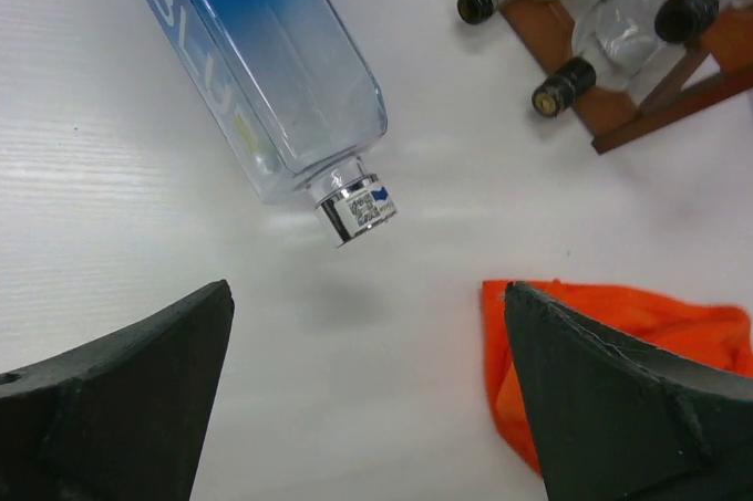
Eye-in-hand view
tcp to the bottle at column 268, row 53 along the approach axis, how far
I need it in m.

It's 0.108 metres.

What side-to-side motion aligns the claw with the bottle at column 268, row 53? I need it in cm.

From here, 4.3 centimetres left.

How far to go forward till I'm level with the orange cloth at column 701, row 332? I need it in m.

Around 0.100 metres to go.

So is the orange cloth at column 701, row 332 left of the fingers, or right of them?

Should be right.

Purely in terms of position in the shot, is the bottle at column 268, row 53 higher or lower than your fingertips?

In the shot, the bottle at column 268, row 53 appears higher than the fingertips.

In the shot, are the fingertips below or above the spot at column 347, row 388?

The fingertips appear above the spot at column 347, row 388 in the shot.

